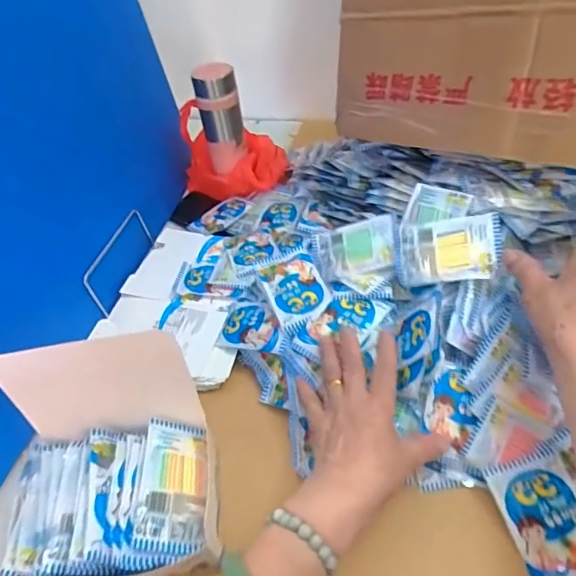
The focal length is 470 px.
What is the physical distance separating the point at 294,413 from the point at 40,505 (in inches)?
9.24

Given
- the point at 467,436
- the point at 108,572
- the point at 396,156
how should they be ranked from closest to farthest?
the point at 108,572
the point at 467,436
the point at 396,156

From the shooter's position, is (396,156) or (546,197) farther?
(396,156)

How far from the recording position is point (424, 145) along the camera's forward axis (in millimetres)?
524

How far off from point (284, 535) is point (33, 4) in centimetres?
60.6

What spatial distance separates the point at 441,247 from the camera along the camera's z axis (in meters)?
0.477

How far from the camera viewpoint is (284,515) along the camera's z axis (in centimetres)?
34.4

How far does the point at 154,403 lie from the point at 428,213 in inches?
13.07

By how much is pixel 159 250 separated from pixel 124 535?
1.364ft

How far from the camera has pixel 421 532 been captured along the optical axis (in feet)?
1.380

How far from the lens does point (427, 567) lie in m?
0.409

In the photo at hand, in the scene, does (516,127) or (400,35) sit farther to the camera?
(400,35)

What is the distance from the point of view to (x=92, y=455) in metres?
0.392

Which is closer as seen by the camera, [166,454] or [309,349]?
[166,454]

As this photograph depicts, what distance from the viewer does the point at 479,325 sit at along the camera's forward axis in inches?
17.97

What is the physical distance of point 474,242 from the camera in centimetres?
46.6

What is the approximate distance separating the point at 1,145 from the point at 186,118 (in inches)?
11.20

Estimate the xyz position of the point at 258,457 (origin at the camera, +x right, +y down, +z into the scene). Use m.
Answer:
(-0.030, 0.173, 0.480)

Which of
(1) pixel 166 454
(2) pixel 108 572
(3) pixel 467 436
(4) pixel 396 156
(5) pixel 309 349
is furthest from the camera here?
(4) pixel 396 156

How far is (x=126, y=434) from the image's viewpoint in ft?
1.353

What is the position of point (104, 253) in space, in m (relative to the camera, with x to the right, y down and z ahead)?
(-0.237, -0.044, 0.608)

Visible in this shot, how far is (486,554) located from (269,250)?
41.5 centimetres

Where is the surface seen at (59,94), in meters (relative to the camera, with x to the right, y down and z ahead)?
(-0.291, -0.246, 0.600)
